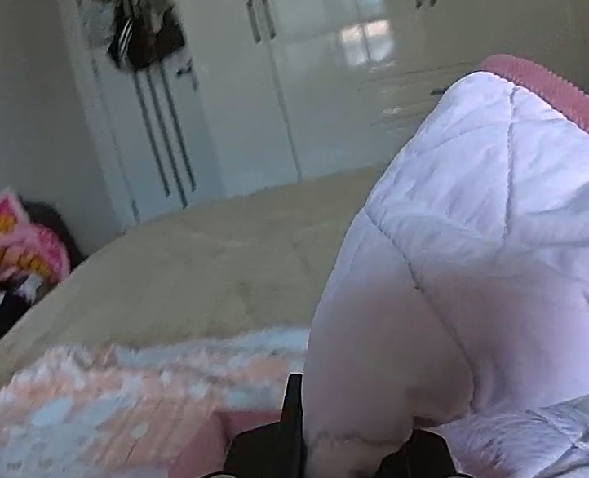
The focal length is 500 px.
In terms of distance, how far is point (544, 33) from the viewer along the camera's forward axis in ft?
7.01

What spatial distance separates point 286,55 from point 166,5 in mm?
986

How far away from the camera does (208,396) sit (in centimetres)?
55.6

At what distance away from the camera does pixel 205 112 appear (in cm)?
252.6

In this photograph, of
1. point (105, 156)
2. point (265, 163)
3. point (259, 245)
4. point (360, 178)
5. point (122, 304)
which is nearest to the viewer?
point (122, 304)

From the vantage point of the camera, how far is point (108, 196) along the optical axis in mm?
3326

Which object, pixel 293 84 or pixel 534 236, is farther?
pixel 293 84

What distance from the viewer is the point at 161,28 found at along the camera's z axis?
110.16 inches

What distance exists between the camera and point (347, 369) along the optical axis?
0.09m

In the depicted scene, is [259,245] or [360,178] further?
[360,178]

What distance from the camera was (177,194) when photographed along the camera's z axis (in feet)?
10.70

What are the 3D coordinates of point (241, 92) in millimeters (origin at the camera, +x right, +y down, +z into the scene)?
(-278, -743, 2466)

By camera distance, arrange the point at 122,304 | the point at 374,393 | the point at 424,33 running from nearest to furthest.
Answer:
the point at 374,393
the point at 122,304
the point at 424,33

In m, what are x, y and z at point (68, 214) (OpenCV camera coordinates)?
(-1.377, -0.159, 2.826)

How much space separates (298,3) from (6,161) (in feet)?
5.56

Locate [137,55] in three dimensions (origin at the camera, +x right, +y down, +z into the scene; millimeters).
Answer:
(-991, -1143, 2880)

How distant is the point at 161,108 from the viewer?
3057 millimetres

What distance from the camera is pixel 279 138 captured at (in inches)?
99.07

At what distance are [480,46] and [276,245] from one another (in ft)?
5.83

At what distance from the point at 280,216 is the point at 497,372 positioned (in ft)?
3.93

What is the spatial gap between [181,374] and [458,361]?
0.56 metres

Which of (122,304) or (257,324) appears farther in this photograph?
(122,304)

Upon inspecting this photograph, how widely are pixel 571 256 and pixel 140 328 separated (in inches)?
31.79
